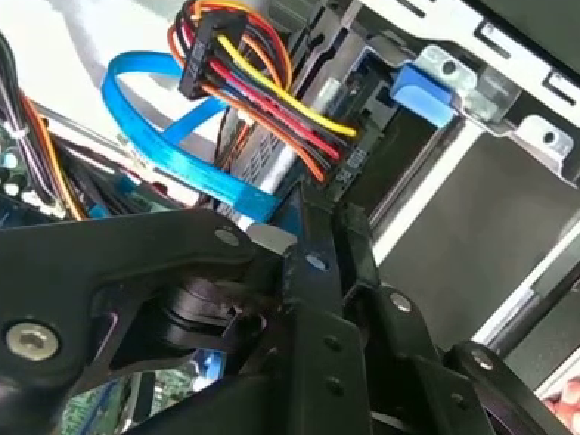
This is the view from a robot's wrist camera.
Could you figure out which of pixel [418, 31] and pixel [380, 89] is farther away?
pixel [380, 89]
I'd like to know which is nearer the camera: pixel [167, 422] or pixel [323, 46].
pixel [167, 422]
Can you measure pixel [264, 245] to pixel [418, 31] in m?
0.061 metres
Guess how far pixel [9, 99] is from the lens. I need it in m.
0.228 metres
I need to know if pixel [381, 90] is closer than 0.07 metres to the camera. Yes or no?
no
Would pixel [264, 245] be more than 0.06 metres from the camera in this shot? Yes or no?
yes
